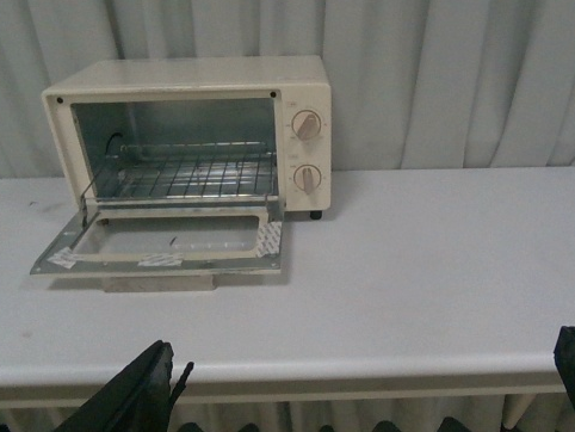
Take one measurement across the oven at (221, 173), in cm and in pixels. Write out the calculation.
Real size ≈ 35.4 cm
Opposite edges: (66, 176), (330, 171)
Apparent size = √((330 − 66)² + (176 − 171)²) = 264 px
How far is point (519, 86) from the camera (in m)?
0.745
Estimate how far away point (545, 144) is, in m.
0.795
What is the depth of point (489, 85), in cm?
76.0
